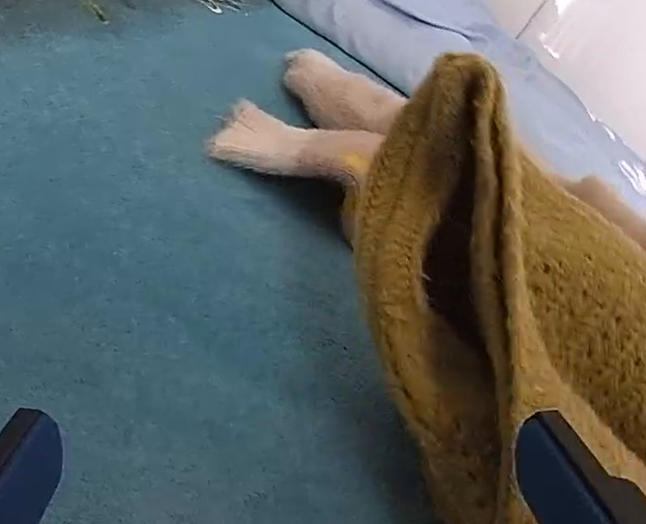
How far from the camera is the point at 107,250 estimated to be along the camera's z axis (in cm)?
21.7

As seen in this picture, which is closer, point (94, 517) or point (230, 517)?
point (94, 517)

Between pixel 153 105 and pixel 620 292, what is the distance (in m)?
0.257

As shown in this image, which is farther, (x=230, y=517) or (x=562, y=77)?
(x=562, y=77)

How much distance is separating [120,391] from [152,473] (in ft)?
0.096

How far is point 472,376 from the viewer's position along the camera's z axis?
18.8 centimetres

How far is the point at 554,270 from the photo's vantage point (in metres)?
0.192

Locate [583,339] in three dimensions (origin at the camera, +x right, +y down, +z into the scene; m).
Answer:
(0.090, 0.027, 0.190)

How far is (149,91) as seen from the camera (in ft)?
1.071

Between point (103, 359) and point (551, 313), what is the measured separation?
0.149m

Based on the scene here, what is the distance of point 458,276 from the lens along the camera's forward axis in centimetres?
19.7

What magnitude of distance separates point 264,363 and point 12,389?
0.323 ft

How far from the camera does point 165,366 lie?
0.195 meters

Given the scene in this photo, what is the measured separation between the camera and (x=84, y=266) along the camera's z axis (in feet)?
0.669

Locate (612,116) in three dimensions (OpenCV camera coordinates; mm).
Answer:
(931, -457, 1699)

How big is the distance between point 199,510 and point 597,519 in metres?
0.119

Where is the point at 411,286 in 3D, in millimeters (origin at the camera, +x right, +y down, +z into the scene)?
(29, 8, 195)

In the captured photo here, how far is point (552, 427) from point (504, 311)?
0.254ft

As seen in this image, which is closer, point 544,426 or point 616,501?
point 616,501

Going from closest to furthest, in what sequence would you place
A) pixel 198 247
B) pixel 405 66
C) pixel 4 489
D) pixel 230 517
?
pixel 4 489 → pixel 230 517 → pixel 198 247 → pixel 405 66

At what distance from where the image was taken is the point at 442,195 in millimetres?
201

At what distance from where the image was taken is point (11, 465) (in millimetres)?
84

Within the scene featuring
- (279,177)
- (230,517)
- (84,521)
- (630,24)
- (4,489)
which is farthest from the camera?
(630,24)
